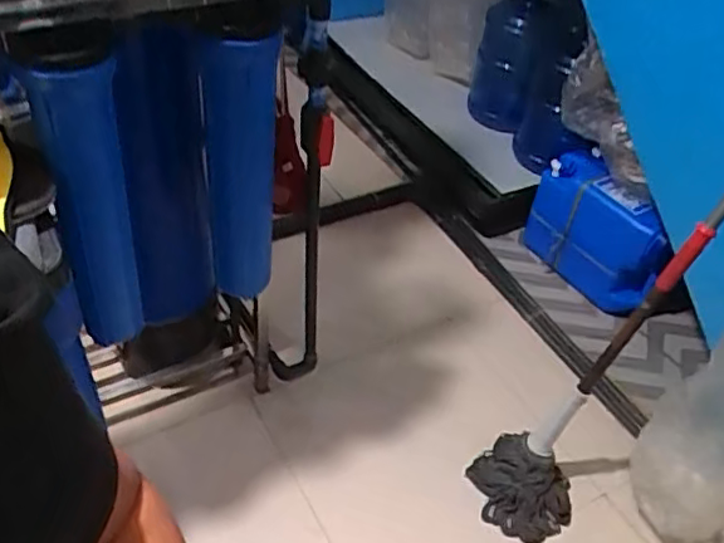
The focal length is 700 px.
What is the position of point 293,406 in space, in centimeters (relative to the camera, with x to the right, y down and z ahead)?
(-16.5, 32.4, 168.2)

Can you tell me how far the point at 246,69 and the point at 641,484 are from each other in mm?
1162

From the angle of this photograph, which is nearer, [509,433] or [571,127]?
[509,433]

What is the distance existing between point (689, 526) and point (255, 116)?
3.798 feet

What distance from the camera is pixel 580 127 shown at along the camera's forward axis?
6.211ft

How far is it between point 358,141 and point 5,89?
4.291 ft

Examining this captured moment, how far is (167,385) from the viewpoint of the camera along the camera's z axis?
5.719 ft

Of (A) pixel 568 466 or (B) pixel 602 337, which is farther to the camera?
(B) pixel 602 337

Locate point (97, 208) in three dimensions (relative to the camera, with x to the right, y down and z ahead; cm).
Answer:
(-38.7, -9.3, 102.1)

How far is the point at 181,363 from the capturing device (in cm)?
175.5

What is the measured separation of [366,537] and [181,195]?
0.80m

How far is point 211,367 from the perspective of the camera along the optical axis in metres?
1.71

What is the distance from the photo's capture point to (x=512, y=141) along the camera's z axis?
2.11 m

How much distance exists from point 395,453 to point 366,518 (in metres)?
0.16

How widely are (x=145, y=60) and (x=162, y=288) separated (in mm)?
683

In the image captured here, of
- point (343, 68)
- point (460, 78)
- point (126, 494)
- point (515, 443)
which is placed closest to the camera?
point (126, 494)

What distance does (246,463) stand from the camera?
1.62 metres

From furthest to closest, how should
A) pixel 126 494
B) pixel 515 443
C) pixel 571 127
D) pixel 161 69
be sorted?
pixel 571 127, pixel 515 443, pixel 161 69, pixel 126 494

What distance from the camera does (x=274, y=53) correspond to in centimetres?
113.4

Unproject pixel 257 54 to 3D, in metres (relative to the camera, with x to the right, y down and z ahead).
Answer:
(-0.165, -0.341, 1.101)

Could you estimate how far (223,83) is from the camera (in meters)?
1.12

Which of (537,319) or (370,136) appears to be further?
(370,136)

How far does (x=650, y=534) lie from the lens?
5.009 feet
